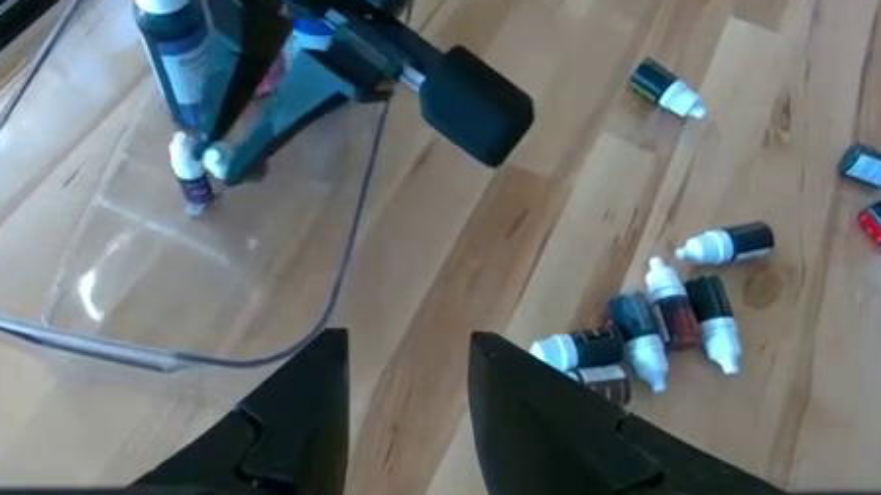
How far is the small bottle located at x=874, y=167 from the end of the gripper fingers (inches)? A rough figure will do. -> 15 inches
